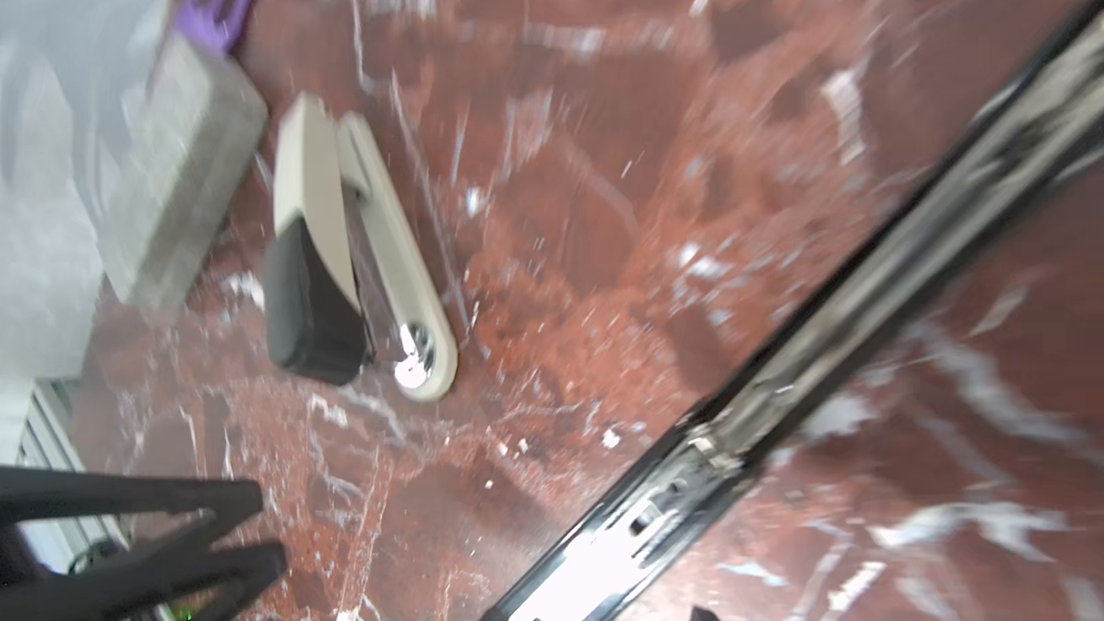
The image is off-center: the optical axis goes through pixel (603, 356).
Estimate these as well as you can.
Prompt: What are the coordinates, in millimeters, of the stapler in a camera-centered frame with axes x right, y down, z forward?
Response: (-123, -86, 216)

